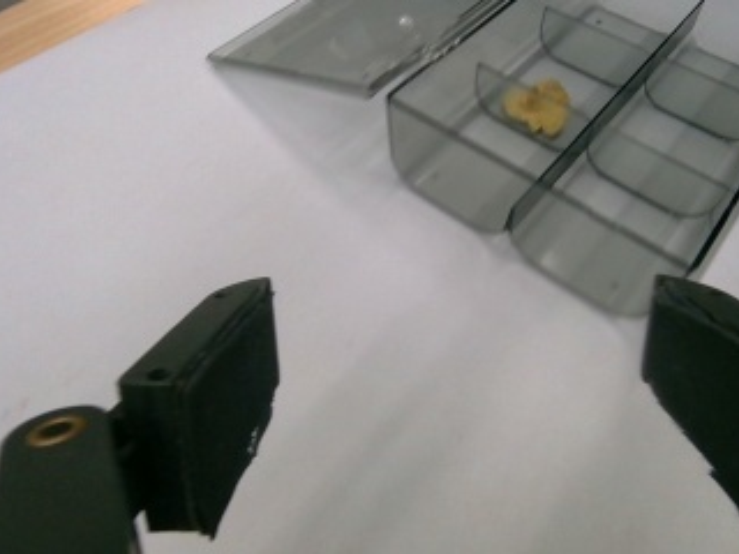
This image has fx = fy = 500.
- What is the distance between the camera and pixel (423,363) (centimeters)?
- 18.0 cm
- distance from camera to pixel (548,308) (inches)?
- 7.4 in
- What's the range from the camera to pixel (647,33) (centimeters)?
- 27.0 cm
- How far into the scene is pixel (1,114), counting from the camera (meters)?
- 0.265 m
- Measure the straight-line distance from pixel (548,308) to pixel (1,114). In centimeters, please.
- 28.0 cm
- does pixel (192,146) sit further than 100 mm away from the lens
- yes
